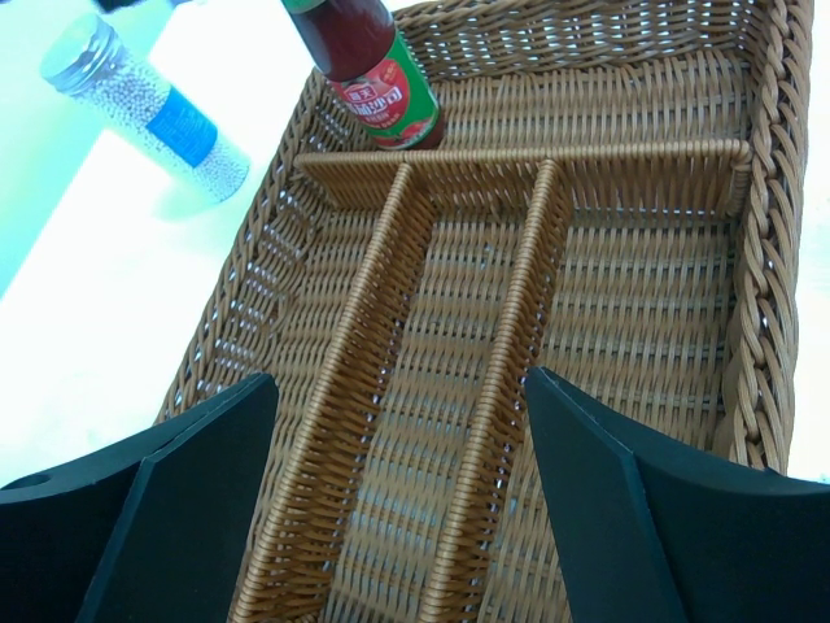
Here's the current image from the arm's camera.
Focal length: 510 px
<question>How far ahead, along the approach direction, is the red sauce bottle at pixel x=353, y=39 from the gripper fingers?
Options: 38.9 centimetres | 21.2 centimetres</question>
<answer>21.2 centimetres</answer>
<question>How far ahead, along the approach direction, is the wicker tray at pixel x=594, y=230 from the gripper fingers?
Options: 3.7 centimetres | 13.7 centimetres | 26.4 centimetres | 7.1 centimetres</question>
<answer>13.7 centimetres</answer>
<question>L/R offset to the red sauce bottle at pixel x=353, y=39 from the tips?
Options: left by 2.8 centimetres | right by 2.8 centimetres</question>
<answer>left by 2.8 centimetres</answer>
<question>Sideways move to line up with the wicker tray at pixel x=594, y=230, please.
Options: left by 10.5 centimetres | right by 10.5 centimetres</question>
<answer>right by 10.5 centimetres</answer>
